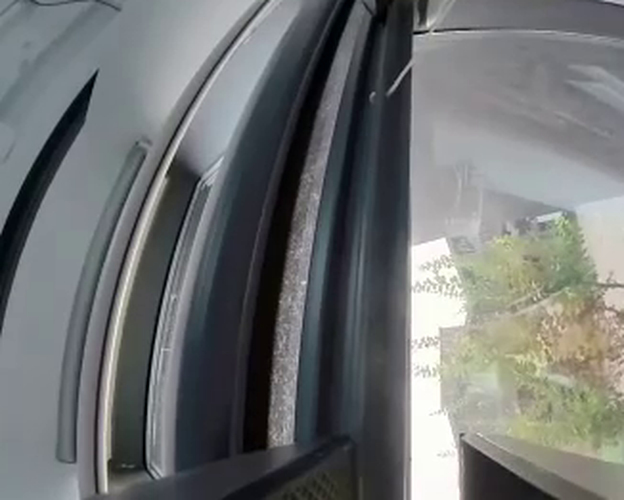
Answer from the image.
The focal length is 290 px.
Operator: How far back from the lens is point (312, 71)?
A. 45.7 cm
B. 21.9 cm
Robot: B.
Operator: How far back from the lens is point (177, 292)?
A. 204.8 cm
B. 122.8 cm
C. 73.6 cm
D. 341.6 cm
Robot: C.
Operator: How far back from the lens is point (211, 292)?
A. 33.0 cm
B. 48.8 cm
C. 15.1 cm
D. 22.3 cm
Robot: C.
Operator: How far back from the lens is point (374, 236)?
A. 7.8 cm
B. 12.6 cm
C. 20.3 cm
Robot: B.
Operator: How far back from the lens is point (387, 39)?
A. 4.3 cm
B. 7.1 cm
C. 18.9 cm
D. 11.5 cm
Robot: C.
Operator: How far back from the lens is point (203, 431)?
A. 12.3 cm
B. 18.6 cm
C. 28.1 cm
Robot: A.
